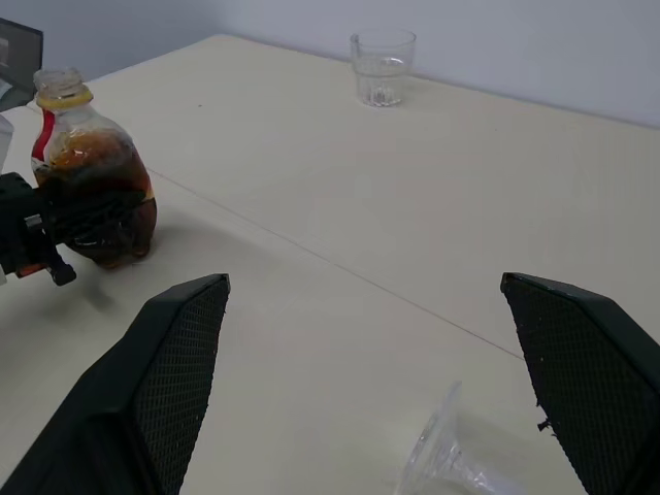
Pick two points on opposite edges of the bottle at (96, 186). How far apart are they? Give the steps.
Actual size ≈ 15.4 cm
Edge pixels: (42, 70), (130, 259)
Size in pixels = √((130 − 42)² + (259 − 70)²) = 208 px
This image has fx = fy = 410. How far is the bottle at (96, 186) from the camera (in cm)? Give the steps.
Distance = focal length × actual size / size in pixels = 410 × 15.4 / 208 = 30.4 cm
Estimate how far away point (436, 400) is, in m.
0.24
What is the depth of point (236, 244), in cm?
35.3
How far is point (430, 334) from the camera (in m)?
0.28
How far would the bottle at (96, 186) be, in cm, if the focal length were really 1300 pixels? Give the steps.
Distance = focal length × actual size / size in pixels = 1300 × 15.4 / 208 = 96.2 cm
